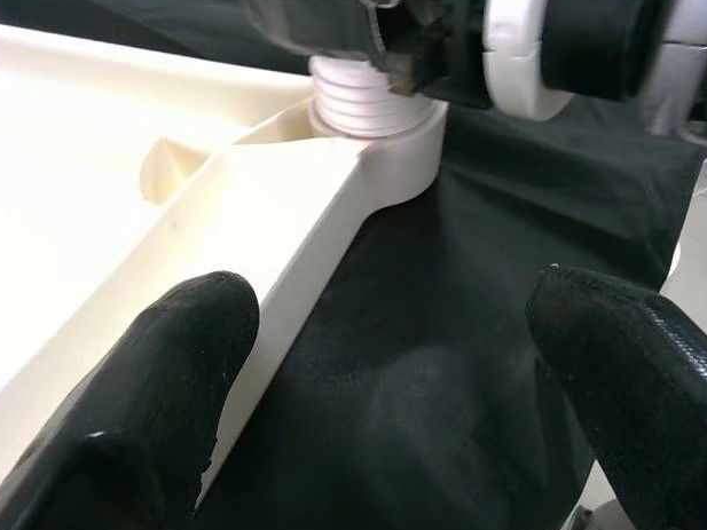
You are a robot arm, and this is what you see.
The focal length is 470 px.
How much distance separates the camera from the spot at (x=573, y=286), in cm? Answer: 8.6 cm.
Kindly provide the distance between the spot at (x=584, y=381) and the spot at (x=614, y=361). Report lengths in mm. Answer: 9 mm.
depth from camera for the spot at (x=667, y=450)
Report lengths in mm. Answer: 62 mm.
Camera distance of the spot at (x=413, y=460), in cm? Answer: 14.6 cm.
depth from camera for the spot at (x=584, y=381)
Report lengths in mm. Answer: 81 mm.
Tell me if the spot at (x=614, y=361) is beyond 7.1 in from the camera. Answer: No.
